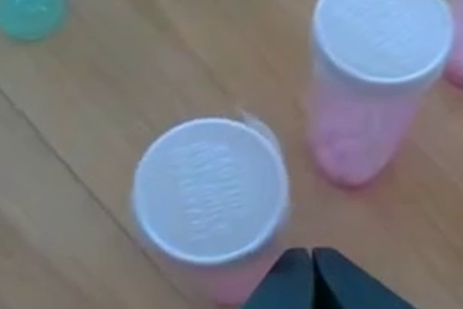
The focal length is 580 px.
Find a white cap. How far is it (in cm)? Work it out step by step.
Position in the image: (209, 187)
Endpoints: (210, 119), (210, 264)
Size in pixels = 264 − 119 = 145 px
Actual size ≈ 2.6 cm
Depth = focal length × actual size ÷ size in pixels = 580 × 2.6 ÷ 145 = 10.4 cm
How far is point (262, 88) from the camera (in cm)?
17.7
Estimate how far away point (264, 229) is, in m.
0.097
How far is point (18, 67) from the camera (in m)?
0.182
